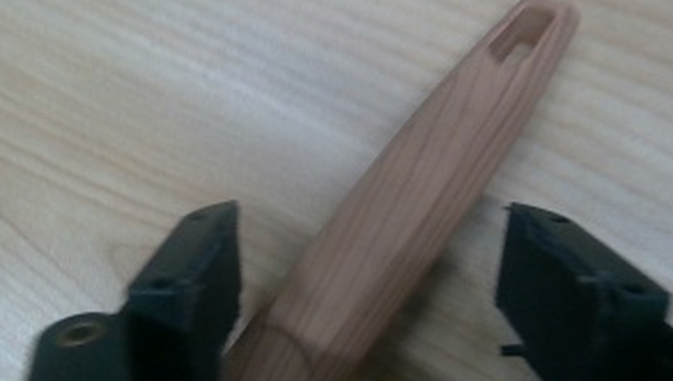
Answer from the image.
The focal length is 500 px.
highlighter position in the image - Not in view
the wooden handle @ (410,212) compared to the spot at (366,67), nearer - The wooden handle @ (410,212)
